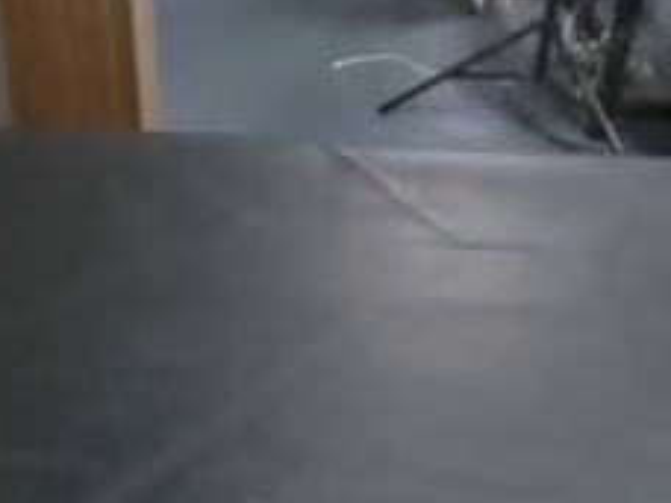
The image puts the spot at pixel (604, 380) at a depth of 0.28 m.
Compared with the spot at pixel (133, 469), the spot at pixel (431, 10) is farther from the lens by 2.73 m.
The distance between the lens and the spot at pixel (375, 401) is 0.27 m.
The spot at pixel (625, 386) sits 0.28 m from the camera.
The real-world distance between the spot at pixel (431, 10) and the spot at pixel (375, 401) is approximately 2.83 m.
